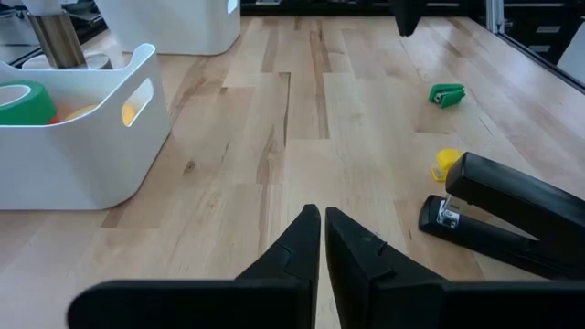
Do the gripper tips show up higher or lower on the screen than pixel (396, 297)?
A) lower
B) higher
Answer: B
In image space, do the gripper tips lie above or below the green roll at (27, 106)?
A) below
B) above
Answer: A
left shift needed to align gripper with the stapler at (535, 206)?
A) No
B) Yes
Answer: A
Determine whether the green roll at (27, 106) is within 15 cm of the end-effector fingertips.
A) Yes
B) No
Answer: B
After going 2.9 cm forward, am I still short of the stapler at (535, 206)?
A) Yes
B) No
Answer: A
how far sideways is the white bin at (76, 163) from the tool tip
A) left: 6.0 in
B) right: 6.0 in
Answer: A
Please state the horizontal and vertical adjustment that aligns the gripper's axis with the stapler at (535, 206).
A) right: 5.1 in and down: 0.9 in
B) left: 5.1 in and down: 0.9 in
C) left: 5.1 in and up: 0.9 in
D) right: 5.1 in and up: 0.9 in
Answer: A
